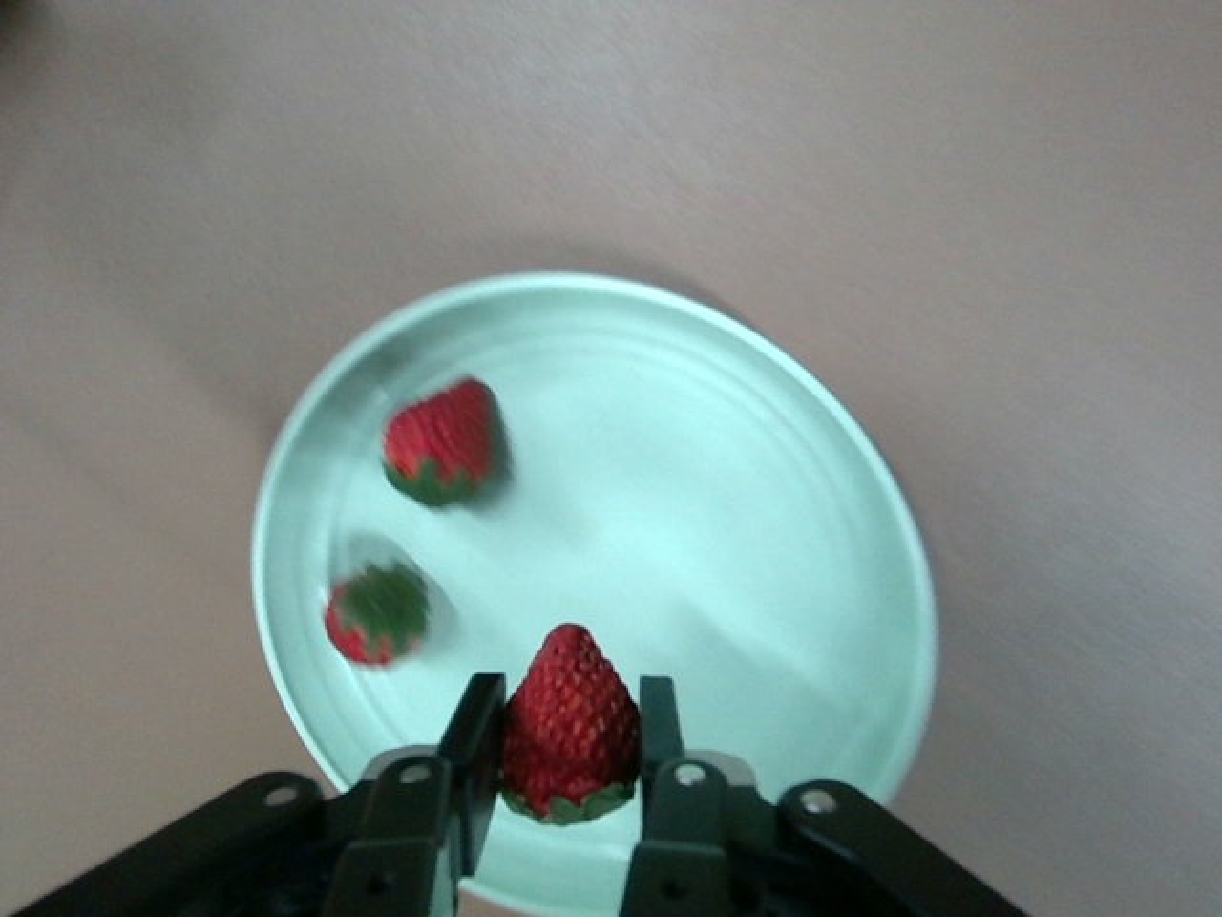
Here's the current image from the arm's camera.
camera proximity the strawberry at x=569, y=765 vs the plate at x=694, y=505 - The strawberry
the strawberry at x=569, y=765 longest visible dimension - 4cm
